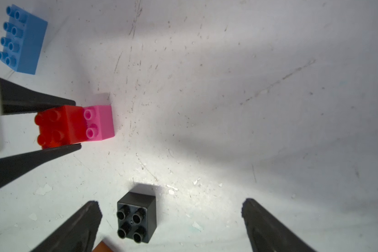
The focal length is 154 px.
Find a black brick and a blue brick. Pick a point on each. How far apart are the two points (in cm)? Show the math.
Black brick: pixel (137, 214), depth ≈ 13.3 cm
Blue brick: pixel (22, 39), depth ≈ 17.1 cm
Gap across the image ≈ 21.0 cm
Depth gap = 17.1 − 13.3 = 3.8 cm
Straight-line distance = √(gap across the image² + depth gap²) = √(21.0² + 3.8²) = 21.3 cm
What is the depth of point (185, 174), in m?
0.142
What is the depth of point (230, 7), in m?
0.121
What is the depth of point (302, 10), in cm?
10.7
